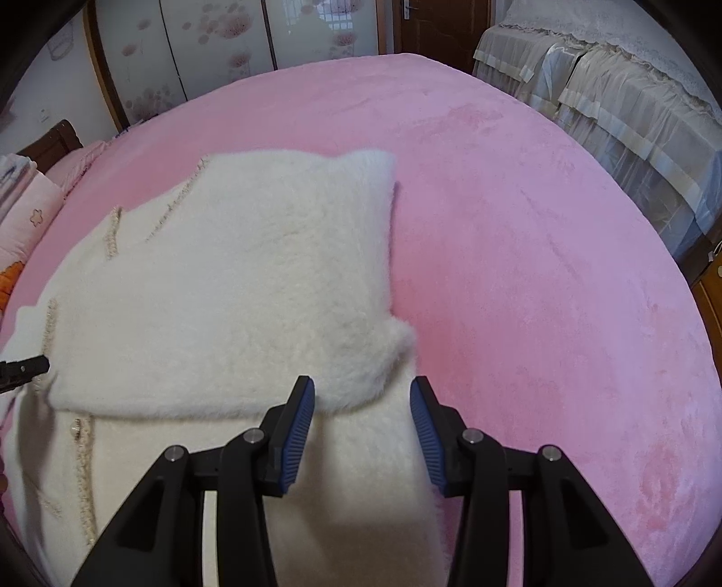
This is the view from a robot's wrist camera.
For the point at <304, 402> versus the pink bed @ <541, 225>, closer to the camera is the point at <304, 402>.
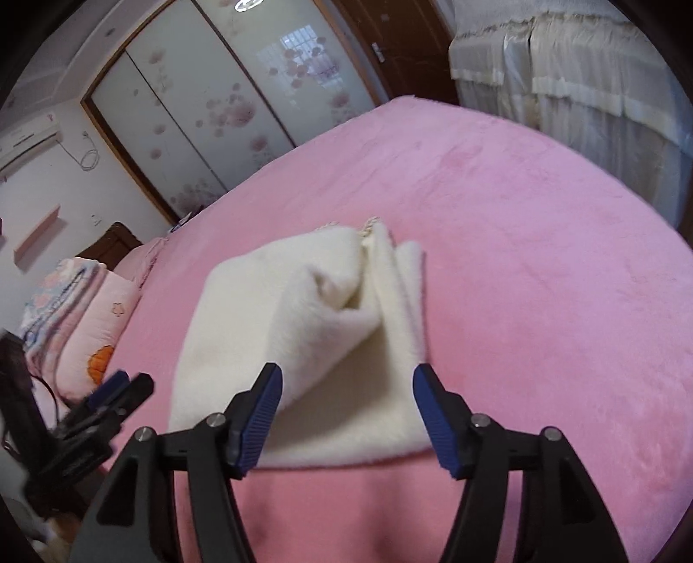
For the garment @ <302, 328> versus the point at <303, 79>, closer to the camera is the garment @ <302, 328>.
